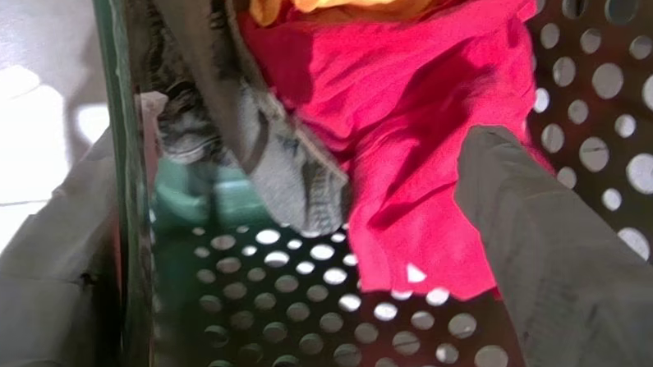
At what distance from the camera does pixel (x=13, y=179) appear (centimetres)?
Depth: 43.9cm.
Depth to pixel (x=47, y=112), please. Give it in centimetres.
Pixel (x=47, y=112) sits about 43.4cm away.
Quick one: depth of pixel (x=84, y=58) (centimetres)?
That's 43.2cm.
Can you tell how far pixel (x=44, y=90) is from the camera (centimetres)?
Maybe 42.7cm.
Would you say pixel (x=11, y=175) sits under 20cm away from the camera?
No.
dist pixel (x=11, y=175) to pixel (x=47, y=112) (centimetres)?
I'd say 6.4cm.
